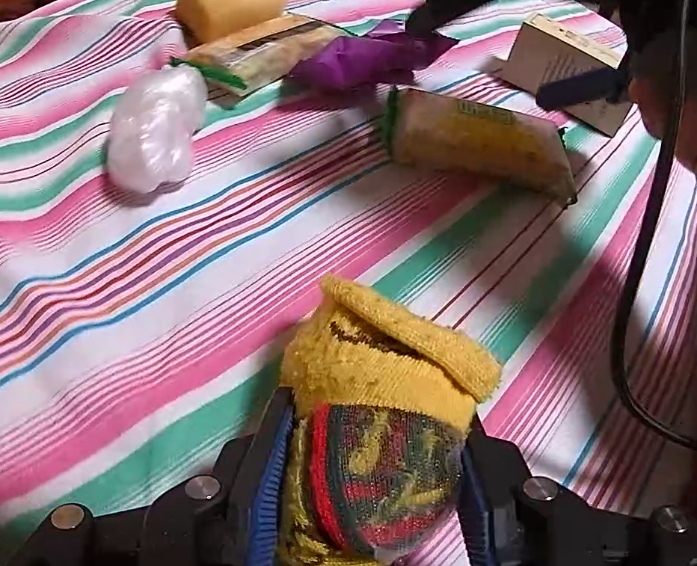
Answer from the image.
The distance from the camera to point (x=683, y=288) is 21cm.
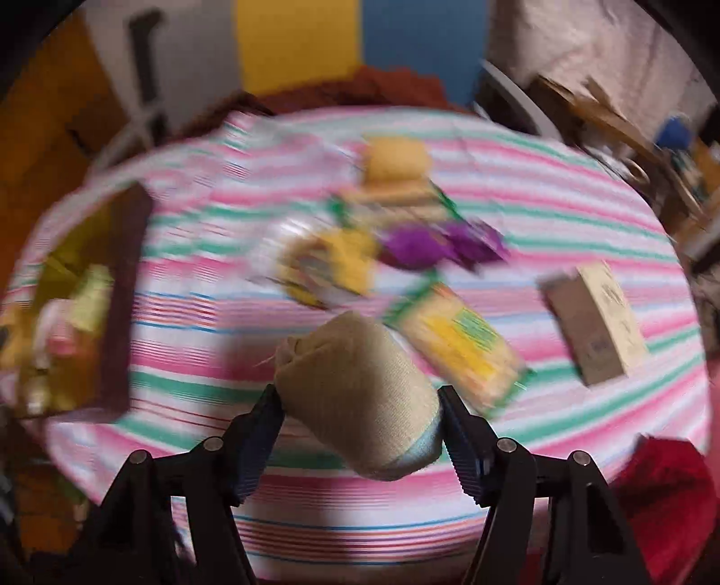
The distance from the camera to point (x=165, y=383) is 19cm.
